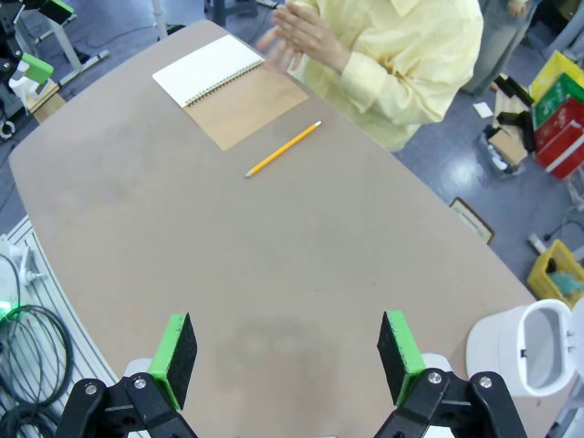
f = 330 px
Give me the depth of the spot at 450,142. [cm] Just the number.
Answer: 175.2
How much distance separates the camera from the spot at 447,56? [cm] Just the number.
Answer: 51.9
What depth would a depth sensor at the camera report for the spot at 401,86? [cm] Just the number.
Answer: 58.2
